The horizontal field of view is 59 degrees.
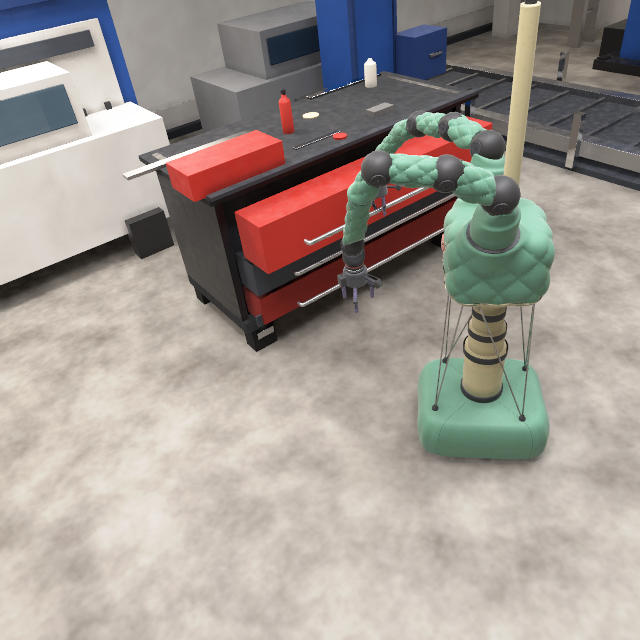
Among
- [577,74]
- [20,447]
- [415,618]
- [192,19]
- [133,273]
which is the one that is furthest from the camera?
[577,74]

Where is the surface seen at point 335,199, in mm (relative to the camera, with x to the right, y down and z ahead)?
(71, -551, 2565)

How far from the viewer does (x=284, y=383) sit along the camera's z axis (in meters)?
2.82

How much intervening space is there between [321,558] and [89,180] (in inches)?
107.78

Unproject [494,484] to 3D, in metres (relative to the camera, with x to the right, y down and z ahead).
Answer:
(0.699, 0.659, 2.246)

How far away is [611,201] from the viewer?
3.88m

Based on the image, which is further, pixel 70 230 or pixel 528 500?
pixel 70 230

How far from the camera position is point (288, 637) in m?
1.88

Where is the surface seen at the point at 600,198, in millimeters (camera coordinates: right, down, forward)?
(1967, -852, 3931)

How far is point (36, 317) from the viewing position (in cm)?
351.7

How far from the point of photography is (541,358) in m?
2.77

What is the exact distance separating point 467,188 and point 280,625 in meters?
1.55

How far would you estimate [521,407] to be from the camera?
2.28m

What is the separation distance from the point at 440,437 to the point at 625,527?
72.5 cm

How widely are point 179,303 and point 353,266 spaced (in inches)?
72.88

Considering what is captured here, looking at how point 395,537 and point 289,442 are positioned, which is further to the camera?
point 289,442

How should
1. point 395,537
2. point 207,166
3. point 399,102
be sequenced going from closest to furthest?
point 395,537
point 207,166
point 399,102

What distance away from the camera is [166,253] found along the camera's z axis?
13.032ft

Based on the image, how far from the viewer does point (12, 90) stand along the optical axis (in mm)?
3153

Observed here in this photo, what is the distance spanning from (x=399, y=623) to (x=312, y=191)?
5.857 feet

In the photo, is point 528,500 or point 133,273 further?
point 133,273

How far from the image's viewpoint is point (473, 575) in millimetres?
1972

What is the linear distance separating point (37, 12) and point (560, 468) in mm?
3879
